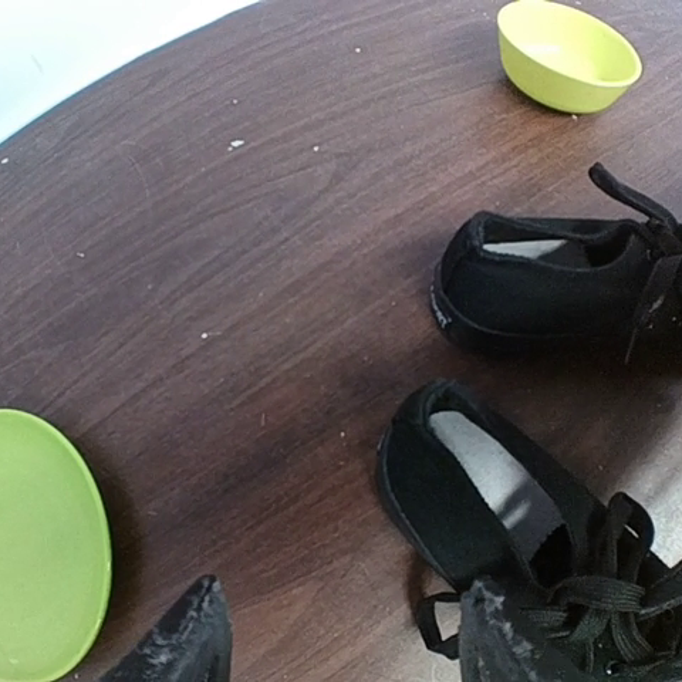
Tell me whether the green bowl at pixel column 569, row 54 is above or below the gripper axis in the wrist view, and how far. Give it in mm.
Up: 184mm.
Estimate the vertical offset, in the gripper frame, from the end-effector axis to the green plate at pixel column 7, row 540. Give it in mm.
Down: 91mm.
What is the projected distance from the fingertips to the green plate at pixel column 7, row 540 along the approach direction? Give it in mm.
About 81mm.
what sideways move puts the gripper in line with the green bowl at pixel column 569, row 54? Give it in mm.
Right: 184mm.
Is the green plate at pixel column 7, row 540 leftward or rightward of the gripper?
Left.
